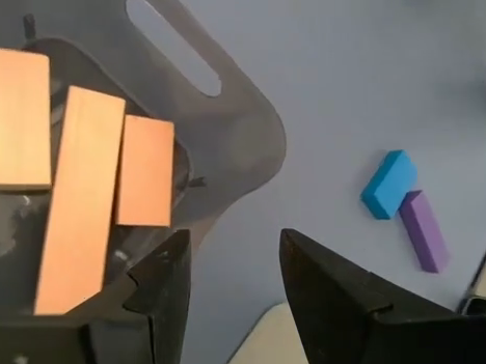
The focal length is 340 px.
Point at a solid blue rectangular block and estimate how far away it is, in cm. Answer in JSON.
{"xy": [392, 183], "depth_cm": 28.5}
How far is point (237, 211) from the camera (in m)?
0.231
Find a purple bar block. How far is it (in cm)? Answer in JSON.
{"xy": [416, 214], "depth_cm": 29.6}
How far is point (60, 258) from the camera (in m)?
0.157
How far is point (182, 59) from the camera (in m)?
0.158
